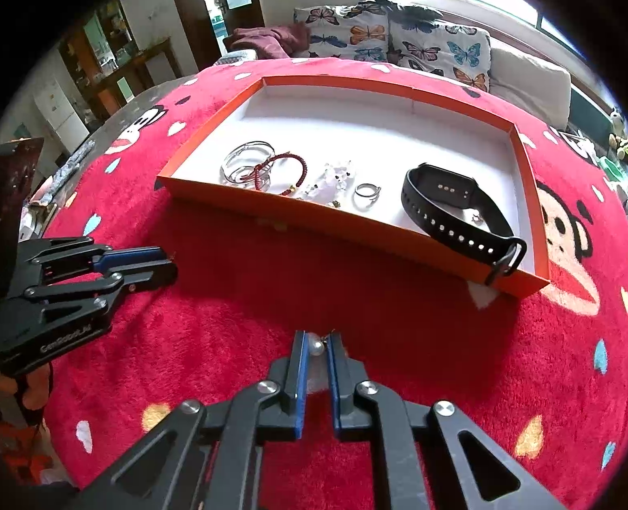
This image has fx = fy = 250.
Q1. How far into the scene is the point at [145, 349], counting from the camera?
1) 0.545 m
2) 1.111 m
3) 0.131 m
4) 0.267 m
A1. 3)

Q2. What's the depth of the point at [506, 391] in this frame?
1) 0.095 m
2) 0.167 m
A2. 1)

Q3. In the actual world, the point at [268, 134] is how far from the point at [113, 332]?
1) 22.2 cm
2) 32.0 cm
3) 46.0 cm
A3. 1)

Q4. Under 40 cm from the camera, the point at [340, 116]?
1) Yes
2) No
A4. 1)

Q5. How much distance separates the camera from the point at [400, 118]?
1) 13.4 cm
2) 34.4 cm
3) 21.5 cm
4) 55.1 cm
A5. 3)

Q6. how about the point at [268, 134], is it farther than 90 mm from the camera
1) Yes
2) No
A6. 1)

